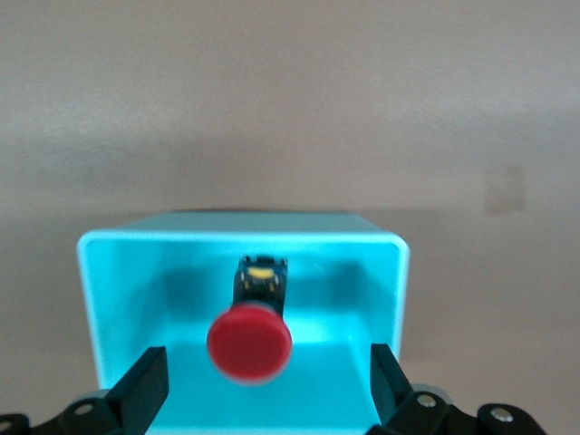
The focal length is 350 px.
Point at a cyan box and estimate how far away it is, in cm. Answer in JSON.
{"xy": [158, 272], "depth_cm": 21.7}
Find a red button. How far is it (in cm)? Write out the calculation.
Pixel: (248, 337)
Edge pixels: (227, 311), (273, 376)
Size in pixels = √((273 − 227)² + (376 − 311)²) = 80 px
Real size ≈ 3.6 cm
Distance from the camera = focal length × real size ÷ size in pixels = 350 × 3.6 ÷ 80 = 15.8 cm
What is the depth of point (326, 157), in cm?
21.0
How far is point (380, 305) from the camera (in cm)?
17.9
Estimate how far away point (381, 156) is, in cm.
21.0
